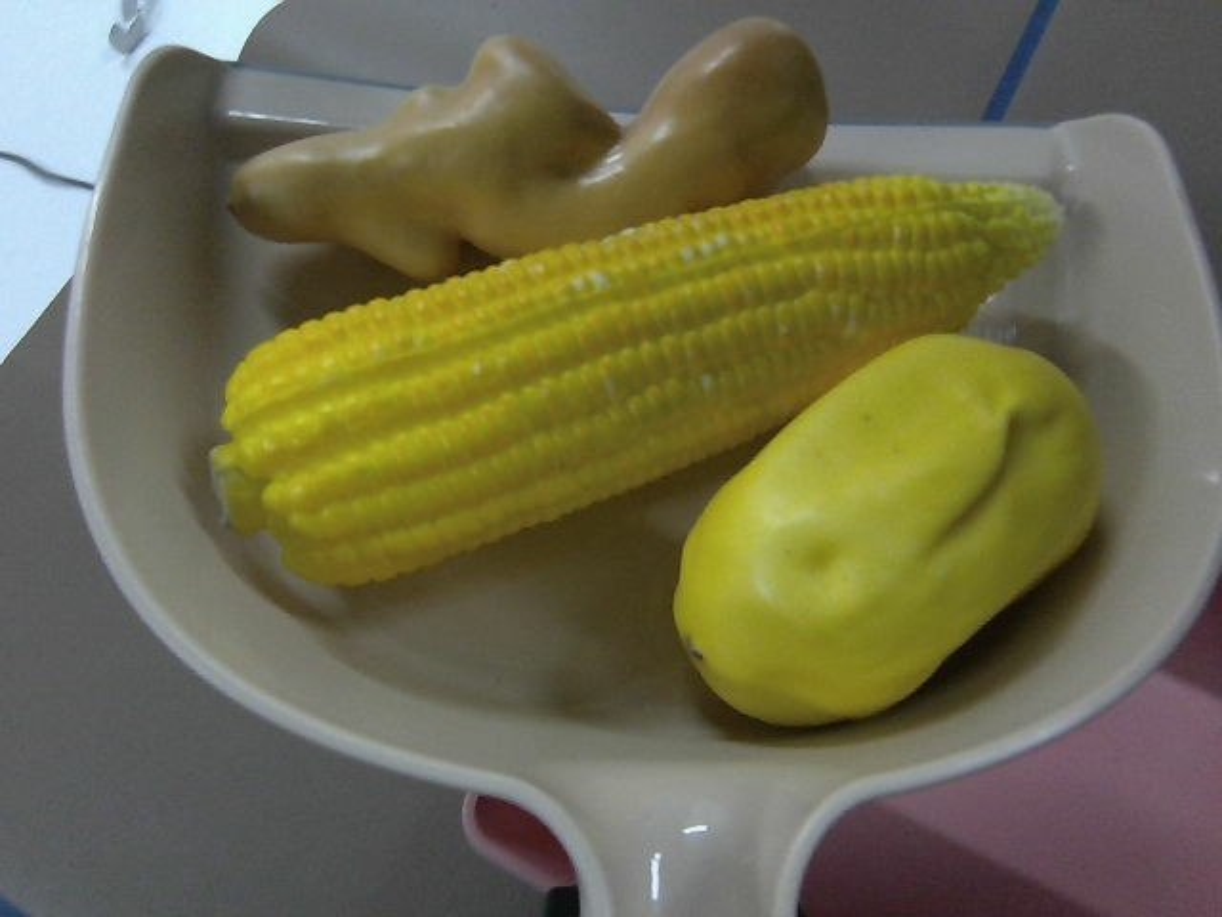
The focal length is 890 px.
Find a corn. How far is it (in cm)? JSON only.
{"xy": [430, 421], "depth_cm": 16.2}
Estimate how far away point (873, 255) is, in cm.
17.9
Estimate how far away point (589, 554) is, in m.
0.201
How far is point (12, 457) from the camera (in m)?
0.450
